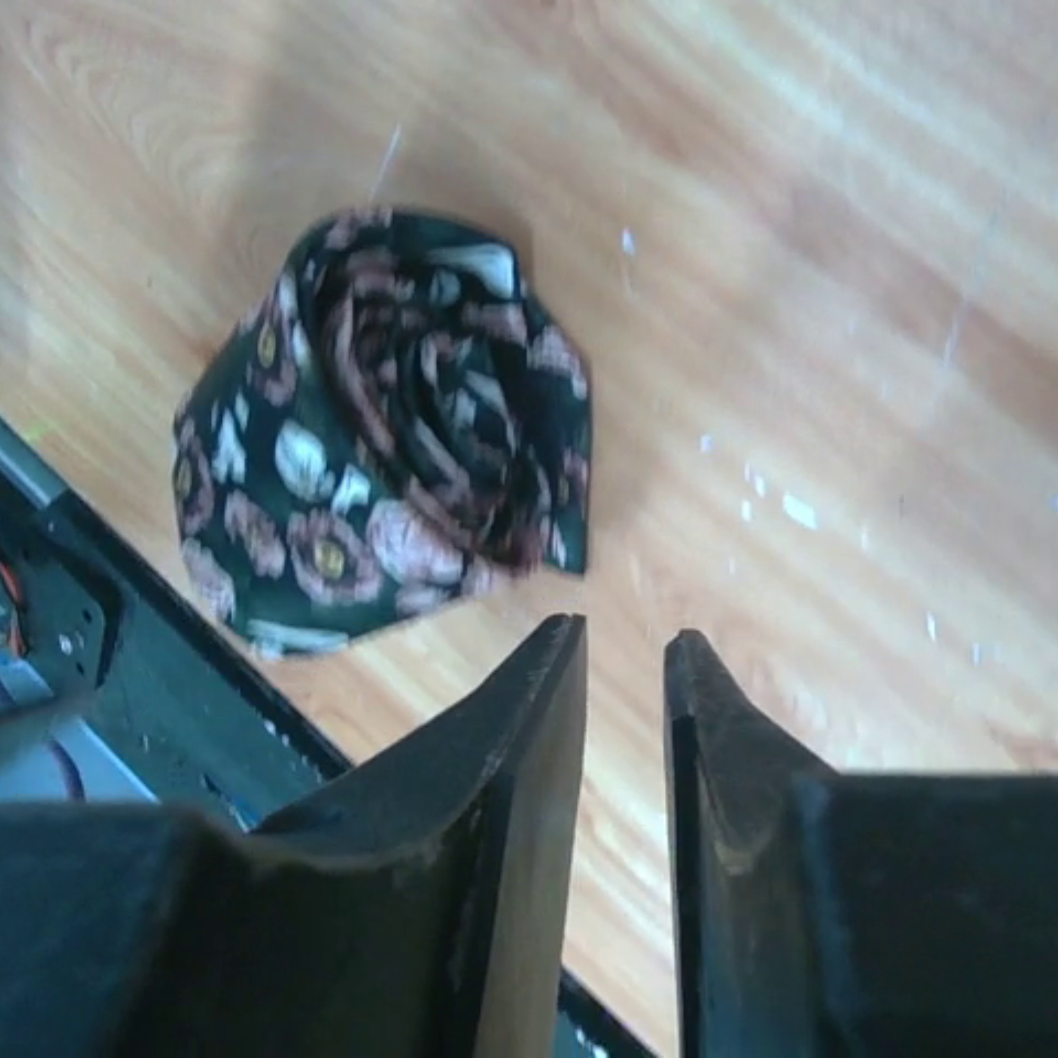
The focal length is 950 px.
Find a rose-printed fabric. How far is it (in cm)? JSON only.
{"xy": [384, 408], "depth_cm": 20.1}
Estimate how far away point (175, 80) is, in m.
0.255
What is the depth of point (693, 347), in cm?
20.9
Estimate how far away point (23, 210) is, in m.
0.316
